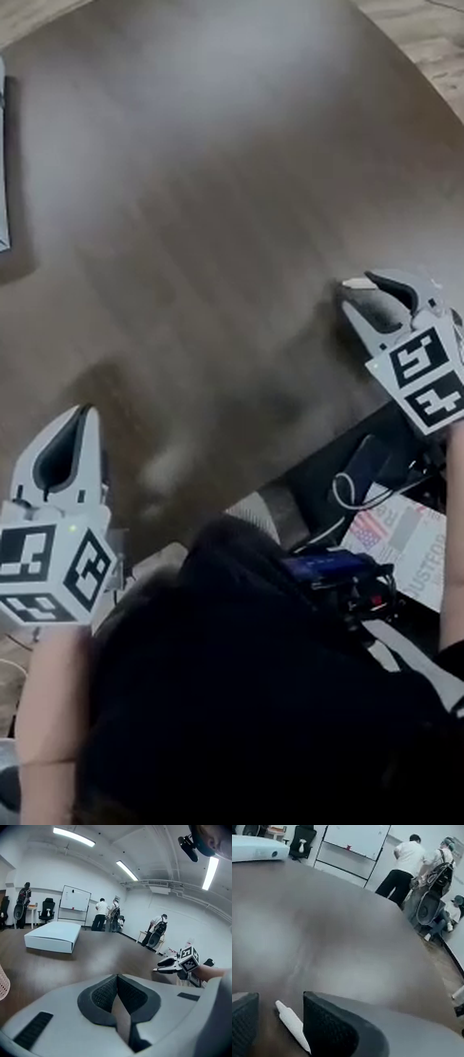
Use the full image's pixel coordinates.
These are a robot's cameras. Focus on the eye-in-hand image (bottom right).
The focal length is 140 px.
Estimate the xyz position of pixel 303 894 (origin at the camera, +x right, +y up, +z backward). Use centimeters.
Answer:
(-10.7, 12.2, -34.7)

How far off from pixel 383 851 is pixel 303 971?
3516 millimetres

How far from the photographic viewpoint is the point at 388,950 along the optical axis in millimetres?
336

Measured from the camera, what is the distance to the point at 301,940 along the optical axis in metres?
0.216

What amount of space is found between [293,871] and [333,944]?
37.2 centimetres

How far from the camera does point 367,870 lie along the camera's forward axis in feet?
10.374

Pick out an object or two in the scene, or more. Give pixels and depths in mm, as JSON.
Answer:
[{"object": "white marker", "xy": [293, 1026], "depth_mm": 119}]

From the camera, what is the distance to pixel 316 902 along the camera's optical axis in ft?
1.123

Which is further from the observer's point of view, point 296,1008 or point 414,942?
point 414,942

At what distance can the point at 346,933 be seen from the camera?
300mm

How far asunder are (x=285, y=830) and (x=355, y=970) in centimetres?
376.0

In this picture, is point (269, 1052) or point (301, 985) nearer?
point (269, 1052)

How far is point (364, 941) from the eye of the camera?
312mm

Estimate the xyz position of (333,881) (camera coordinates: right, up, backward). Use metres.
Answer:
(-0.047, 0.235, -0.556)

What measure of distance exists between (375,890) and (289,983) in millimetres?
3570

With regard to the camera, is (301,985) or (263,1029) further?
(301,985)

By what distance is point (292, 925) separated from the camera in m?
0.232

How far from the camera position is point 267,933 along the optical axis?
0.186 metres
